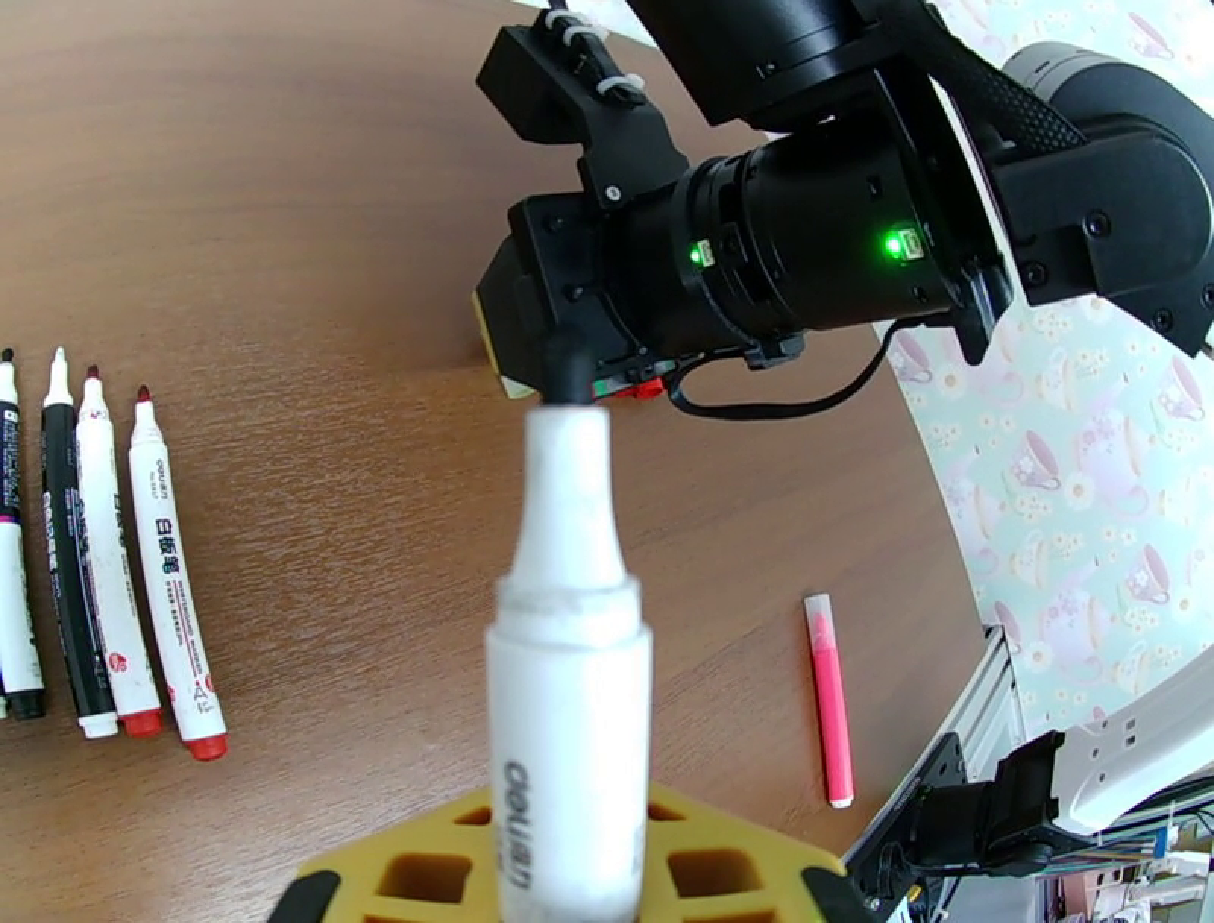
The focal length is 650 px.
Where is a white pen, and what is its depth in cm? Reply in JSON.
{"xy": [571, 714], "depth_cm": 4.9}
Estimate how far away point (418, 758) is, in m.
0.212
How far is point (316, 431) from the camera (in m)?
0.234
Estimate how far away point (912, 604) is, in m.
0.452
